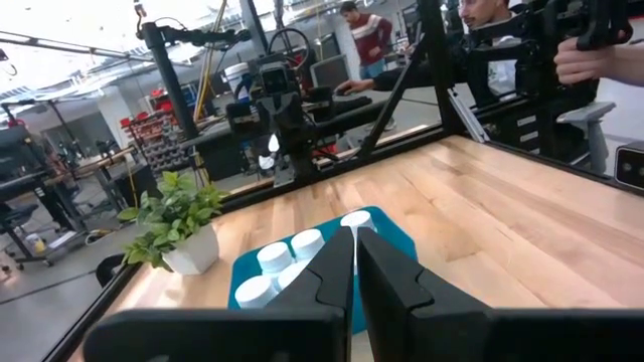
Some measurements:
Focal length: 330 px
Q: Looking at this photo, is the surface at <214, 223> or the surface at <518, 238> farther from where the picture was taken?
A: the surface at <214, 223>
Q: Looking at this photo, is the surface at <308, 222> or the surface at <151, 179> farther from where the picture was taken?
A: the surface at <151, 179>
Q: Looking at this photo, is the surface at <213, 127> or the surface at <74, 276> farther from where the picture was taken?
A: the surface at <74, 276>
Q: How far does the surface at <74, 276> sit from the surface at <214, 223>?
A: about 2.569 m
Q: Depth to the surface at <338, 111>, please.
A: about 1.030 m
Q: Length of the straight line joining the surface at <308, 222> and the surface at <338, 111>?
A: about 0.582 m
